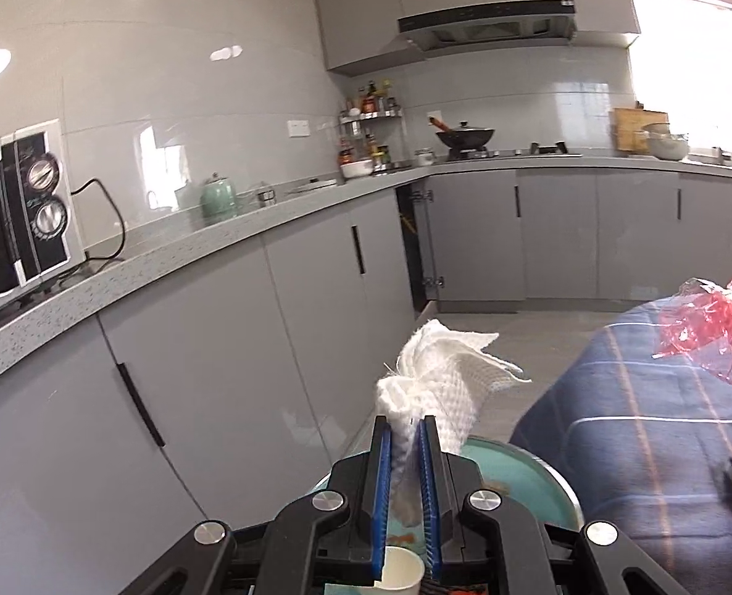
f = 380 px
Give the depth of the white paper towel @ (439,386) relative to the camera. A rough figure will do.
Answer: about 6 inches
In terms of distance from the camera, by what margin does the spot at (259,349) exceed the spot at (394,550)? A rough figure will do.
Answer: about 17 inches
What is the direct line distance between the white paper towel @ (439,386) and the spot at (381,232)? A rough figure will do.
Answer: about 47 inches
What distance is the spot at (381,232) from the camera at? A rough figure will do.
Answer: about 52 inches
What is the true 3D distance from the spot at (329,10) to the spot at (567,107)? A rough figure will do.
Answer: about 60 inches
